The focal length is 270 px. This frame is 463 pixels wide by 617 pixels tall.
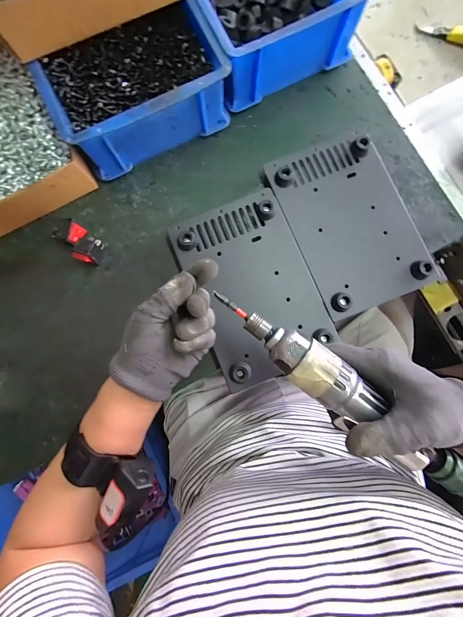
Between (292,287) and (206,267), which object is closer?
(206,267)

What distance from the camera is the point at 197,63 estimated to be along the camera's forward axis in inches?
12.83

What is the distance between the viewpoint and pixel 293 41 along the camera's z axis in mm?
316

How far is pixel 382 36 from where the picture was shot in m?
0.501

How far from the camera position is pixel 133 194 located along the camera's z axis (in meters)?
0.372

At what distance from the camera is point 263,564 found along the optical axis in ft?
0.618

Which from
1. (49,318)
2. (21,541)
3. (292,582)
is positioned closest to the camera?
(292,582)

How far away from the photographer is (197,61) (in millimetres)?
326

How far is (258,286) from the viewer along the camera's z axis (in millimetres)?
342

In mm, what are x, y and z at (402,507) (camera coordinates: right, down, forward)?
(134, 156, 208)

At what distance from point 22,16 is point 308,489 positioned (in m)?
0.547

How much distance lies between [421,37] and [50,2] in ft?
2.031

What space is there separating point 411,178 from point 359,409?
34.0 cm

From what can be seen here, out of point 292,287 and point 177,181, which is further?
point 177,181

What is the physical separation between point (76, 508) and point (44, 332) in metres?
0.208

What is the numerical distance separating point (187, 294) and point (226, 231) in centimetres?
14.3

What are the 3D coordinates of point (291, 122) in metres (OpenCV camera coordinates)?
(0.085, -0.265, 0.377)

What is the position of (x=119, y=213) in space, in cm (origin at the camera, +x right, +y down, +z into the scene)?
(-15.4, -13.1, 36.7)

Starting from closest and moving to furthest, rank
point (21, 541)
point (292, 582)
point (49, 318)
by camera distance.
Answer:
point (292, 582)
point (21, 541)
point (49, 318)

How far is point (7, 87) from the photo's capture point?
349 millimetres

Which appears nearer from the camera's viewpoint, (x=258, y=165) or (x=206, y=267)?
(x=206, y=267)

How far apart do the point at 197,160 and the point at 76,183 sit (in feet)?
0.537

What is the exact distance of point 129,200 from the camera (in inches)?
14.57
